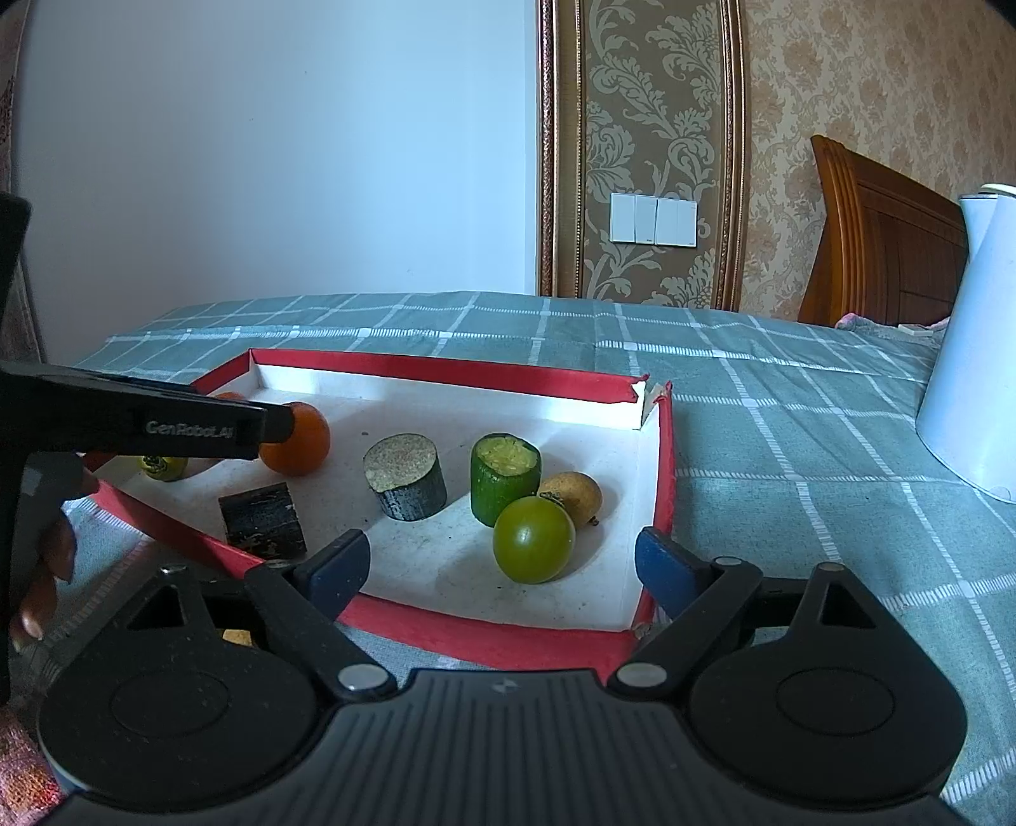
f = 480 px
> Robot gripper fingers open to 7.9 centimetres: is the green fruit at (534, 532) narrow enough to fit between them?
Yep.
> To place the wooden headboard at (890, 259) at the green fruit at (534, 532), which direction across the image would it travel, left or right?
Left.
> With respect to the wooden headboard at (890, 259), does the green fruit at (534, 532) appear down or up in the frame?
Down.
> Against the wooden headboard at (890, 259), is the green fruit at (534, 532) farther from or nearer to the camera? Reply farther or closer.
Closer.
